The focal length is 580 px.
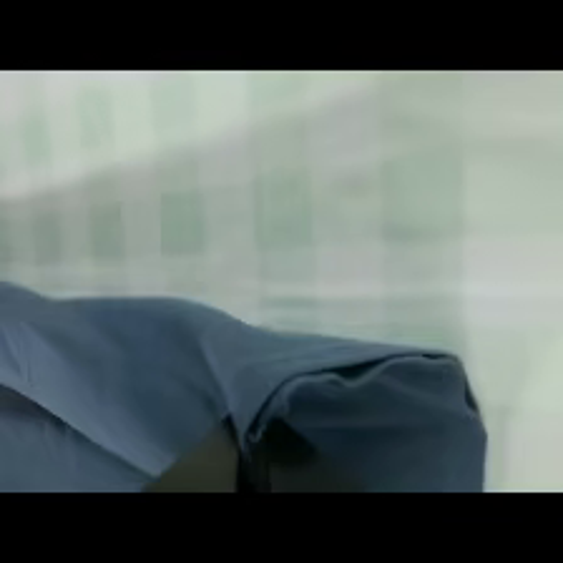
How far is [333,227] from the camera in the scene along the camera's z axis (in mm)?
293

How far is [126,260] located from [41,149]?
134 millimetres

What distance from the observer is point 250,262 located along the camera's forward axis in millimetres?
332

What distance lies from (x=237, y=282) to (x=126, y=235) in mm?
105

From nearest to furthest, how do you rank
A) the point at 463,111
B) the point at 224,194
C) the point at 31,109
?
the point at 463,111 → the point at 224,194 → the point at 31,109

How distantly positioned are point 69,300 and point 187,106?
0.18 meters

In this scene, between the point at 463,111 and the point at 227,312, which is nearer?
the point at 463,111

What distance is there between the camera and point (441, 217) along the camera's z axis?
0.26 m

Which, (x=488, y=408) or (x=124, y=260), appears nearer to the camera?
(x=488, y=408)

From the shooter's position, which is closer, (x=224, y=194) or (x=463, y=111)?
(x=463, y=111)

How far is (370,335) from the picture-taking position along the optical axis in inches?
11.37

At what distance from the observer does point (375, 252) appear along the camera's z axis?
0.28m

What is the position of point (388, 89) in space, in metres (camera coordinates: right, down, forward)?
(0.066, -0.102, 0.264)

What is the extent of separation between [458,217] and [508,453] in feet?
0.35

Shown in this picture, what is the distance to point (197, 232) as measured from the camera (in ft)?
1.17

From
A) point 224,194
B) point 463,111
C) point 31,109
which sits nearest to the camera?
point 463,111

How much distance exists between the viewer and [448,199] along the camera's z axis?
252 mm

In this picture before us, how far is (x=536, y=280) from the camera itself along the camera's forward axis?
23.4 cm

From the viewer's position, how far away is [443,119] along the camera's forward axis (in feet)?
0.82

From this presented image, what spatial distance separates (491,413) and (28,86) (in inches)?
16.41

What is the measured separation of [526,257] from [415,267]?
0.05 meters

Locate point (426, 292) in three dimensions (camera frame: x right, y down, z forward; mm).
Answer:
(84, -9, 266)

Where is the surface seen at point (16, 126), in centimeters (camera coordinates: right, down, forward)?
(-19.0, -15.5, 48.2)
